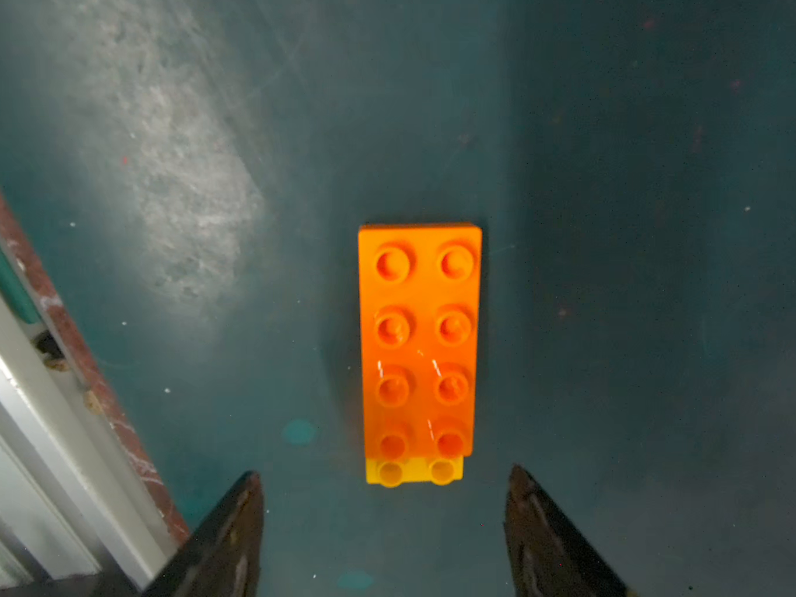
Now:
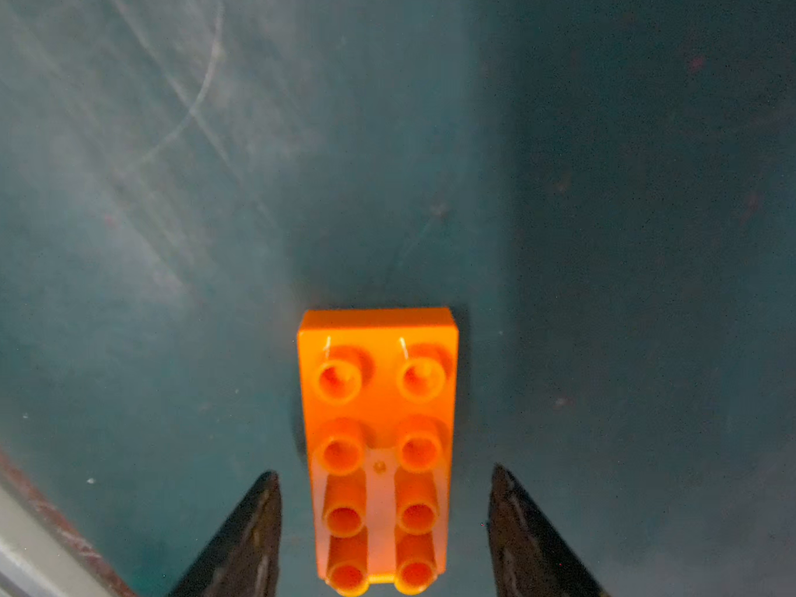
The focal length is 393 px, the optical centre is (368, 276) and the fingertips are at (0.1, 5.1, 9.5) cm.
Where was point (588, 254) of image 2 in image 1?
[579, 176]
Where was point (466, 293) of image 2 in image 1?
[486, 209]
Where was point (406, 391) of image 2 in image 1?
[443, 274]
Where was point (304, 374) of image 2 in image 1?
[362, 264]
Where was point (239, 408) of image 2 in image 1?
[299, 318]
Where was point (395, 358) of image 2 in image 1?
[434, 249]
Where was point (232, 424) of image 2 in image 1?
[291, 334]
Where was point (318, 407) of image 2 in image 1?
[374, 288]
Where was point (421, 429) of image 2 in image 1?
[454, 310]
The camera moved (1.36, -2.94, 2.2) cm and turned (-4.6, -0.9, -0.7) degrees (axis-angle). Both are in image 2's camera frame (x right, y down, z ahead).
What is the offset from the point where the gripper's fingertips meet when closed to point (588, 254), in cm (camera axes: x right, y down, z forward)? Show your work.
Same point in image 1: (579, 176)
Lens distortion: small
Corrected for the turn = (579, 176) rotated by (4.6, 0.9, 0.7) degrees = (594, 143)
Shift in y = 143 - 254 = -111 px
Pixels from centre = 143 - 276 = -133 px
Depth = (focal length * move down - pixels from centre * move ahead) / shift = (393 * (-2.94) - (-133) * 2.2) / (-111) = (-1155.42 - (-292.6)) / (-111) = -862.82 / (-111) = 7.8 cm
Right of the camera = (x - centre x) * depth / focal length = (588 - 368) * 7.8 / 393 = 4.4 cm
Down from the camera = (y - centre y) * depth / focal length = (254 - 276) * 7.8 / 393 = -0.4 cm
From the fingertips = (right, down, depth) - fingertips = (4.4, -0.4, 7.8) - (0.1, 5.1, 9.5) = (4.3, -5.5, -1.7) cm
Would the fingertips close on that exact spot? no
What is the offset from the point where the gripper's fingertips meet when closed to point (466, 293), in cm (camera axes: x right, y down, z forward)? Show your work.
Same point in image 1: (486, 209)
Lens distortion: small
Corrected for the turn = (486, 209) rotated by (4.6, 0.9, 0.7) degrees = (496, 177)
Shift in y = 177 - 293 = -116 px
Pixels from centre = 177 - 276 = -99 px
Depth = (focal length * move down - pixels from centre * move ahead) / shift = (393 * (-2.94) - (-99) * 2.2) / (-116) = (-1155.42 - (-217.8)) / (-116) = -937.62 / (-116) = 8.1 cm
Right of the camera = (x - centre x) * depth / focal length = (466 - 368) * 8.1 / 393 = 2.0 cm
Down from the camera = (y - centre y) * depth / focal length = (293 - 276) * 8.1 / 393 = 0.4 cm
From the fingertips = (right, down, depth) - fingertips = (2.0, 0.4, 8.1) - (0.1, 5.1, 9.5) = (1.9, -4.7, -1.4) cm
Would the fingertips close on that exact spot? no
